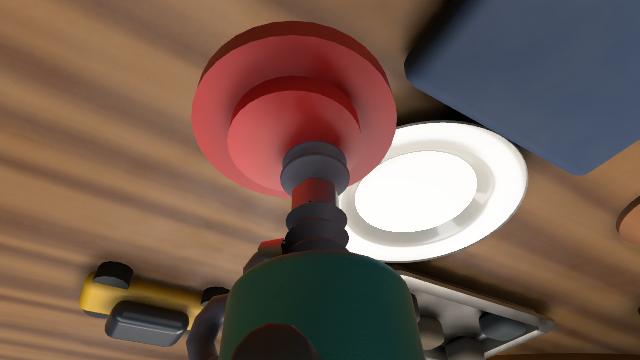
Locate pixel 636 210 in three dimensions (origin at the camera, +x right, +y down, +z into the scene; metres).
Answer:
(0.231, 0.022, 0.284)

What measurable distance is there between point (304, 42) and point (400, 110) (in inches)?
5.28

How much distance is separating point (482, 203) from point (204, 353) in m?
0.230

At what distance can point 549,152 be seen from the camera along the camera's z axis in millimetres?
217

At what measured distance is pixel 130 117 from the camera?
0.218 metres

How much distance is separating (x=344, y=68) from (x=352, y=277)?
0.185 feet

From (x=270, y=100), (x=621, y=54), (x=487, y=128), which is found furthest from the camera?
(x=487, y=128)

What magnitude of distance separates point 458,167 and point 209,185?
163 millimetres

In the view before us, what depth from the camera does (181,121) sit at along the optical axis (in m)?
0.221

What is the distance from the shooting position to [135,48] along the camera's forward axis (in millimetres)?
189

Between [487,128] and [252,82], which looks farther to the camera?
[487,128]

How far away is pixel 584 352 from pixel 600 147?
16.58 inches

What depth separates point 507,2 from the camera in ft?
0.513

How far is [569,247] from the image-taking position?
0.326 metres

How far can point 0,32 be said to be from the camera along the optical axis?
182mm

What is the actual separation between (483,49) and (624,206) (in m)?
0.208

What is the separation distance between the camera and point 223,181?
25.7 centimetres

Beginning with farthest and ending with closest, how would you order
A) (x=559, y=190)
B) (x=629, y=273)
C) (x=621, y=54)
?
1. (x=629, y=273)
2. (x=559, y=190)
3. (x=621, y=54)

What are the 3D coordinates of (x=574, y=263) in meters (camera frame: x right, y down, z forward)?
(0.225, 0.074, 0.344)

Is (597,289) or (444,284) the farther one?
(597,289)

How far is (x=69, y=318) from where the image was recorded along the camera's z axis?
1.294 feet

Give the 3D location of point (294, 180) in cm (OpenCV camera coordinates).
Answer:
(-0.7, 0.0, 10.9)

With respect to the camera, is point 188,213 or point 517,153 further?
point 188,213
